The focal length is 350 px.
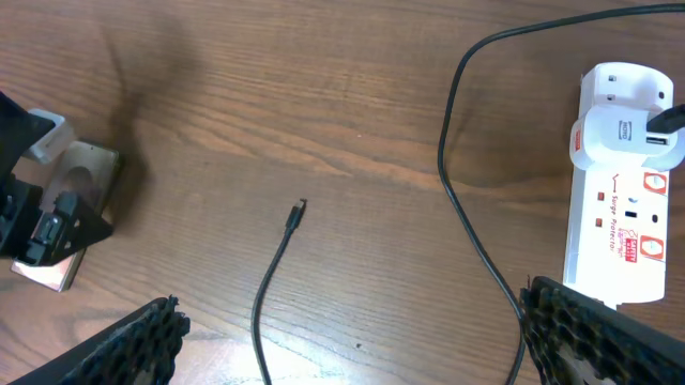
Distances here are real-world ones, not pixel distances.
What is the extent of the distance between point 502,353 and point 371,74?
11.45 inches

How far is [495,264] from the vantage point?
0.308 meters

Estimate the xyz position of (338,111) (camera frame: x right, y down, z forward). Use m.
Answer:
(-0.001, -0.083, 0.365)

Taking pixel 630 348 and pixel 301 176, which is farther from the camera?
pixel 301 176

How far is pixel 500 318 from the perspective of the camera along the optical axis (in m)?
0.297

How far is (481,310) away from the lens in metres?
0.301

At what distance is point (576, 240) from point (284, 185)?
26.6 centimetres

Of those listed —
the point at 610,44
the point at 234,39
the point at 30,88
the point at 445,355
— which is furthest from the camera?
the point at 30,88

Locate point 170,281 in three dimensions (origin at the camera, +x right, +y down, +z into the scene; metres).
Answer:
(-0.173, 0.093, 0.354)

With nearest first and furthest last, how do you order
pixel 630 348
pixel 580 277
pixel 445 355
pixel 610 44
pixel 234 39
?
pixel 630 348 < pixel 580 277 < pixel 445 355 < pixel 610 44 < pixel 234 39

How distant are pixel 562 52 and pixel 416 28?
0.479ft

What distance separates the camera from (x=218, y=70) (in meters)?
0.401

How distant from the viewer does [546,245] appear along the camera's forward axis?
304mm

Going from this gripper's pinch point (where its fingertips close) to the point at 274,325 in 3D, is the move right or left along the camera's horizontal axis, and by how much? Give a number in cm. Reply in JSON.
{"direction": "left", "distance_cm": 6.1}

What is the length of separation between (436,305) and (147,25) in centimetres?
46.8

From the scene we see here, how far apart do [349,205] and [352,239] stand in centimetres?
3.2

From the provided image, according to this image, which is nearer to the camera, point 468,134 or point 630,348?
point 630,348

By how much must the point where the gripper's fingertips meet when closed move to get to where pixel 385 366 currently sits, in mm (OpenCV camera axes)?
(41, 119, 209)

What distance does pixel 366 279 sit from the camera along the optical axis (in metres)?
0.323

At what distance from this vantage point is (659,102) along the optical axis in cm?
28.8

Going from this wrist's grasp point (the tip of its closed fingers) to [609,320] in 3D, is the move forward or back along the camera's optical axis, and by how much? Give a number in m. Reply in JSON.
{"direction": "back", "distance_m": 0.029}

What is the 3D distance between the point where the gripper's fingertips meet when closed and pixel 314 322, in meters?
0.244

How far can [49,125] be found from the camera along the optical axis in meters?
0.311

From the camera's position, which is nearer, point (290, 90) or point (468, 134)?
point (468, 134)

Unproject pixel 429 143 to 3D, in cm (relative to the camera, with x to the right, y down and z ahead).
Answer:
(8.9, -4.6, 34.2)

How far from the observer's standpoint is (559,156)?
31.9 centimetres

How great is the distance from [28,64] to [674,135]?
69.5 cm
